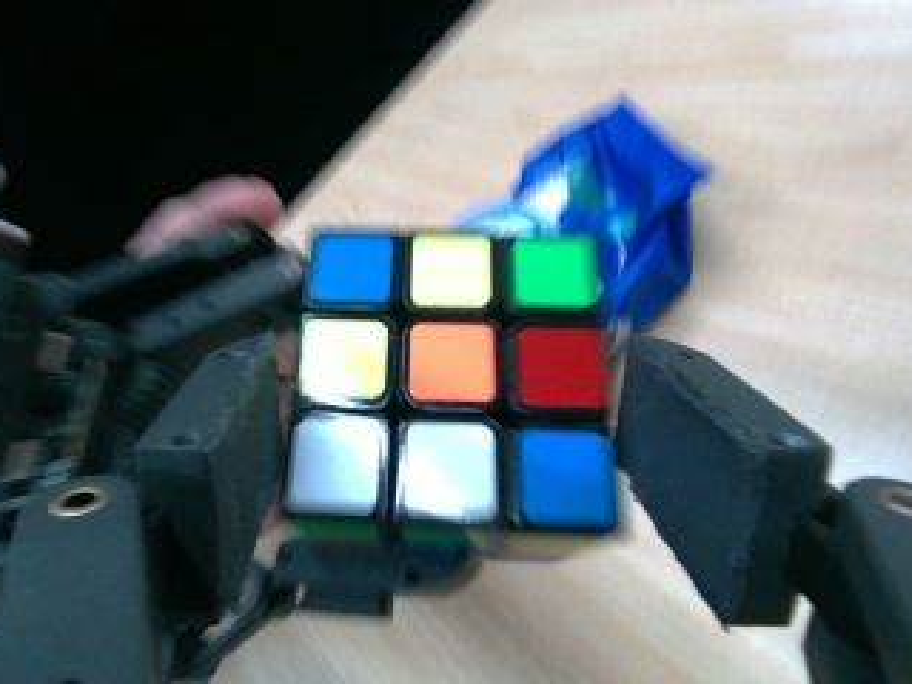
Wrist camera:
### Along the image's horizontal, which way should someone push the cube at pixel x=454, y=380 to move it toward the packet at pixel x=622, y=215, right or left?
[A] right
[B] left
[A] right

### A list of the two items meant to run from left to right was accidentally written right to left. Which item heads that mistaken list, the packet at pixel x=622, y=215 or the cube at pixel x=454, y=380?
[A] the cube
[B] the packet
[B] the packet

